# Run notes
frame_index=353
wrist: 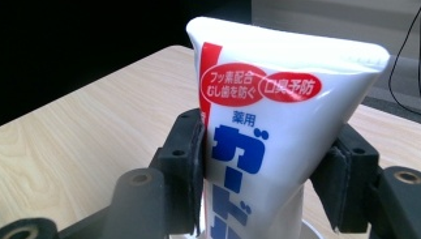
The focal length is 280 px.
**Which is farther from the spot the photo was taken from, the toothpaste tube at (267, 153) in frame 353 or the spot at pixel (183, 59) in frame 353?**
The spot at pixel (183, 59) in frame 353.

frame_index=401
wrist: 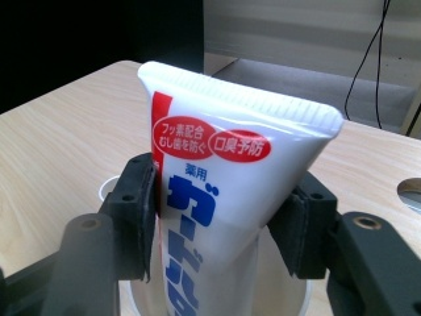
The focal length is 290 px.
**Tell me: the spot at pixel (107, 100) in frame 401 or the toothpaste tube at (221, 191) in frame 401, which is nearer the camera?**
The toothpaste tube at (221, 191) in frame 401.

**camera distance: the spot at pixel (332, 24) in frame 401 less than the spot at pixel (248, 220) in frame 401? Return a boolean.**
False

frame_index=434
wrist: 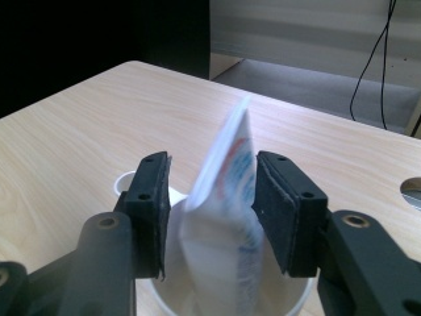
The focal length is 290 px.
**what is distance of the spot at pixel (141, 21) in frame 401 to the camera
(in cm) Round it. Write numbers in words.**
One hundred four centimetres.

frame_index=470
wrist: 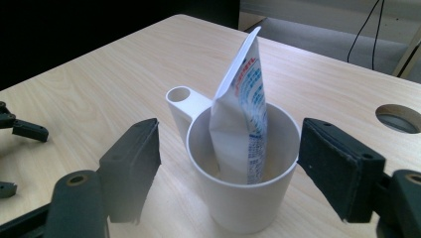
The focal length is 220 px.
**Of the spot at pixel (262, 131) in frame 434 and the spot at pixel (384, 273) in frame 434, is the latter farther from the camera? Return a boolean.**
False

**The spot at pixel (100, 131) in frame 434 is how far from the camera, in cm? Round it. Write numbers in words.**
Forty centimetres.

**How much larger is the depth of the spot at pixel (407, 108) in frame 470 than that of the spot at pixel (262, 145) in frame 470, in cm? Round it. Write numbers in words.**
Thirteen centimetres.

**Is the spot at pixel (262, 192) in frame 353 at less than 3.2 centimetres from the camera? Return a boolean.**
False

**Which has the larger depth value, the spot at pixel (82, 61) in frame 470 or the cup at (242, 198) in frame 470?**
The spot at pixel (82, 61) in frame 470.

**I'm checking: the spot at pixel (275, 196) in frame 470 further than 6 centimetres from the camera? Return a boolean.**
True

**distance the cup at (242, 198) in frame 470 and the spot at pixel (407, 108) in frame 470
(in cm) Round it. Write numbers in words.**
Twenty-seven centimetres.

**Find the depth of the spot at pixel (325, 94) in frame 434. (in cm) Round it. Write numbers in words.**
One hundred fifty-six centimetres.

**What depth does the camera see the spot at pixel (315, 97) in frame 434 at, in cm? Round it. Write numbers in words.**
One hundred fifty-five centimetres.

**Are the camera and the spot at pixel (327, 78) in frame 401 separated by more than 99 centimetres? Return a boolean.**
True

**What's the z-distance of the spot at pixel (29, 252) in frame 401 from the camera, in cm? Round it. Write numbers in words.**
Twenty-four centimetres.

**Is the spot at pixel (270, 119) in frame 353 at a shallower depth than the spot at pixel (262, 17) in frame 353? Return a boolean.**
True

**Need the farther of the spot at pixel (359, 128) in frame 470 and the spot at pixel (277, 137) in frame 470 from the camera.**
The spot at pixel (359, 128) in frame 470.

